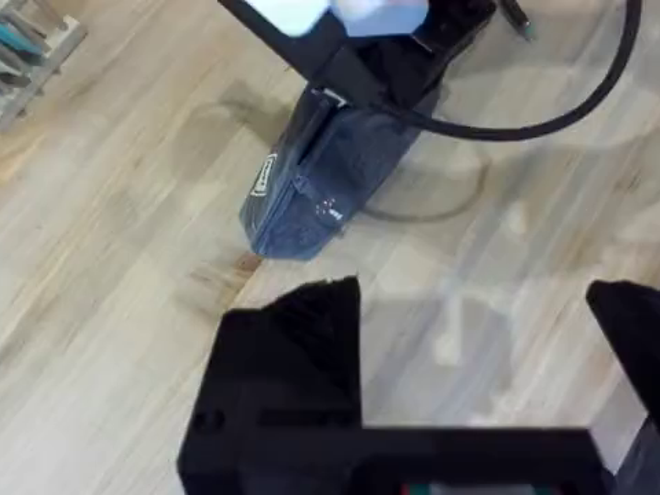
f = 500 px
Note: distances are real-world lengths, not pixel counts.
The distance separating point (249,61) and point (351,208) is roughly 7.2 inches.
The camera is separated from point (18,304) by 17.5 inches.
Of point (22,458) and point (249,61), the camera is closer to point (22,458).
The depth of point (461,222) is 18.0 inches.
